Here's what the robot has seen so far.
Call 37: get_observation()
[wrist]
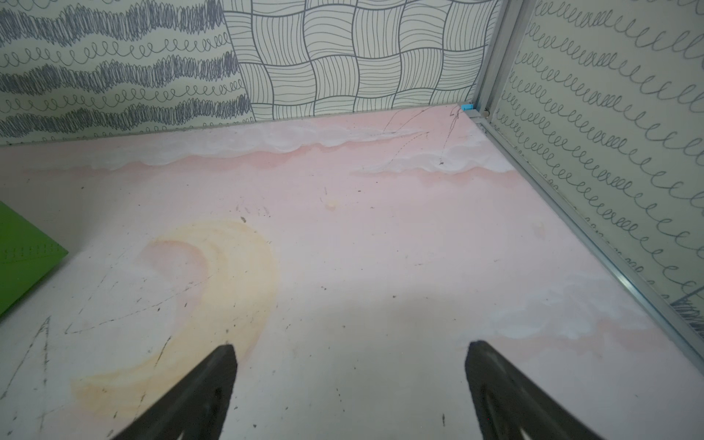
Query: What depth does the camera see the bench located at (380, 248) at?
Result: 22.3 centimeters
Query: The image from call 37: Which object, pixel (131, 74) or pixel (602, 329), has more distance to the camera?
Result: pixel (131, 74)
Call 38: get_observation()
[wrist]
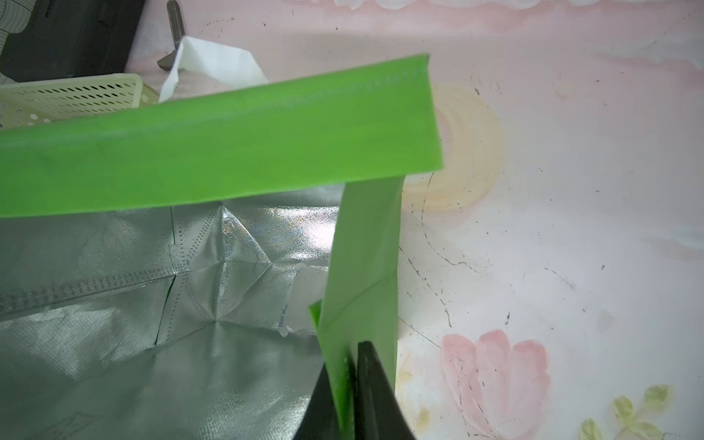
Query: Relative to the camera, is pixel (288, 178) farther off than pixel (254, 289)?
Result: no
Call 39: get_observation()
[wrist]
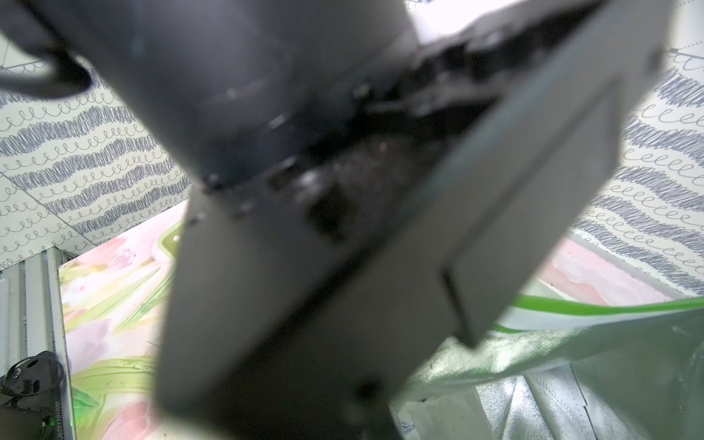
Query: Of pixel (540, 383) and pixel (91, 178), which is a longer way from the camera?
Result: pixel (91, 178)
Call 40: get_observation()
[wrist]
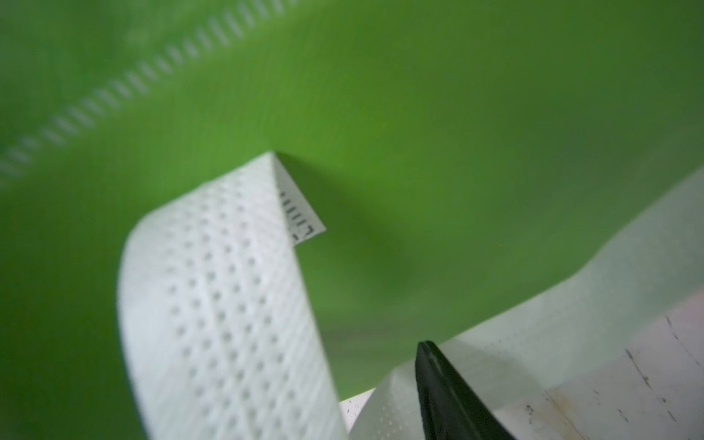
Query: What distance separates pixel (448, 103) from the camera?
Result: 4.9 centimeters
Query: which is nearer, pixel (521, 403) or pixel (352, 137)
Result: pixel (352, 137)
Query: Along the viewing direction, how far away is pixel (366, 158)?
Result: 5.2 centimeters
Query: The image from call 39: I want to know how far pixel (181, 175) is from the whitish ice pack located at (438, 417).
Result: 62.7 centimeters
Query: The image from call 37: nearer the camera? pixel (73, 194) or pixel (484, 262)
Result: pixel (484, 262)
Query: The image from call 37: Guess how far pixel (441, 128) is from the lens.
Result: 35.1 centimeters
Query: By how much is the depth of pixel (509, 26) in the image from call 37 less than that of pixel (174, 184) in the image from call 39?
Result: 19.4 centimeters
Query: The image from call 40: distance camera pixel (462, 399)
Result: 6.5 centimeters
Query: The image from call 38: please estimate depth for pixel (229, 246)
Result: 31.1 centimeters
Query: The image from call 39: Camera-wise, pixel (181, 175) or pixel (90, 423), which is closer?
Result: pixel (90, 423)
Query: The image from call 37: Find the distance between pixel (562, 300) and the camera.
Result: 18.7 centimeters
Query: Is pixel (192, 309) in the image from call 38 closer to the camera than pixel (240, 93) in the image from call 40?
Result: no
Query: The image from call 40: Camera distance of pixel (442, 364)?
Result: 7.8 centimeters
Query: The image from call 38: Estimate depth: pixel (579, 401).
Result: 24.1 centimeters
